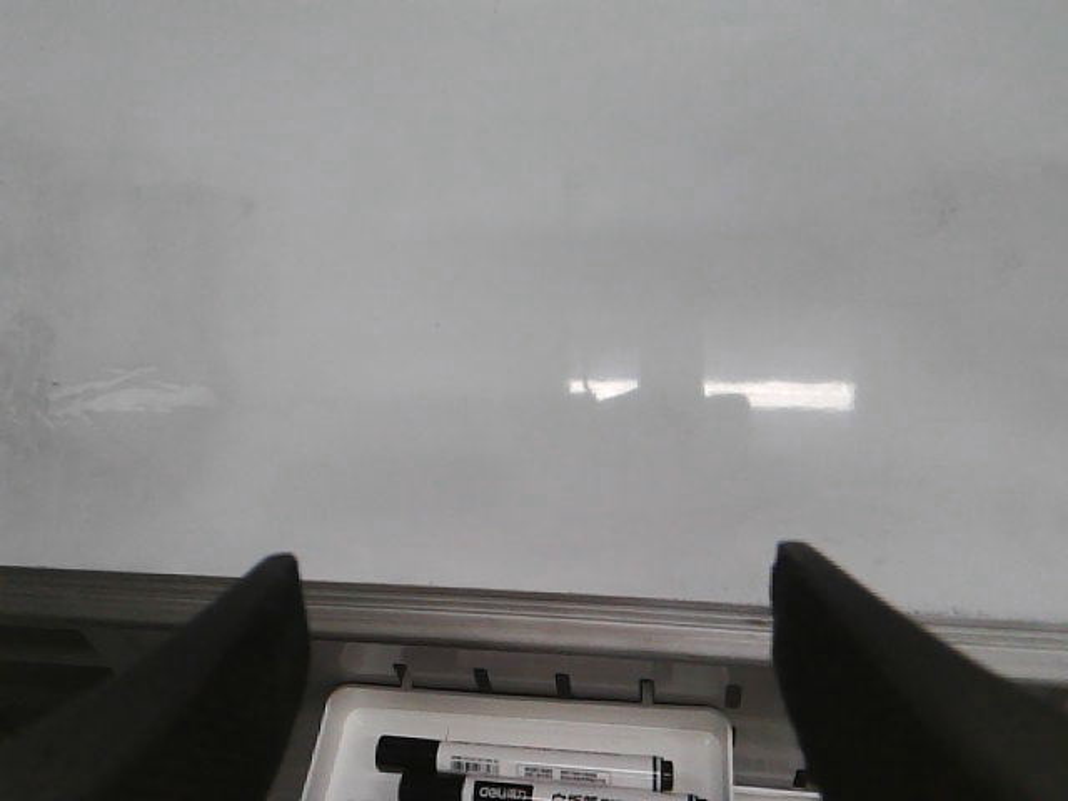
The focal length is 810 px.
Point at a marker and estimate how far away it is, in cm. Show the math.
Location: (397, 755)
Edges: (376, 752), (673, 775)
Size in the image = sqrt((673 - 376)**2 + (775 - 752)**2) = 298 px
Actual size ~ 14.4 cm
Depth = focal length * actual size / size in the image = 810 * 14.4 / 298 = 39.1 cm
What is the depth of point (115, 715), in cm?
7.4
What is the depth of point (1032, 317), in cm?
24.9
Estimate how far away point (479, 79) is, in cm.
27.0
